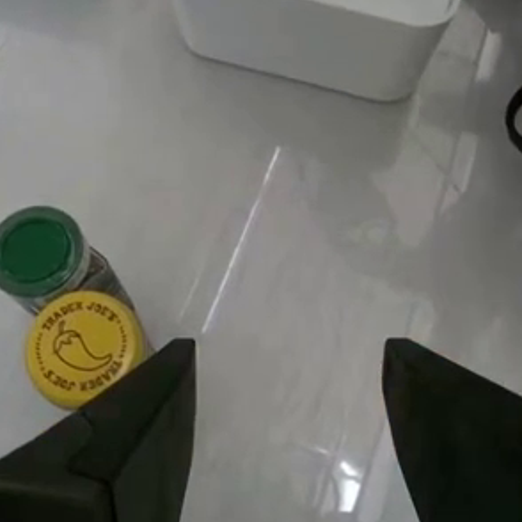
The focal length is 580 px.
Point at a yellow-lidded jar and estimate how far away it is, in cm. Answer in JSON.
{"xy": [86, 343], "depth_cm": 23.6}
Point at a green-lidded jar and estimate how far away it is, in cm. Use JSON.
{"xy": [43, 261], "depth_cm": 25.3}
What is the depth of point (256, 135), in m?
0.41
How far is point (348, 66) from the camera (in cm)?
38.7
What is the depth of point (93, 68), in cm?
43.2
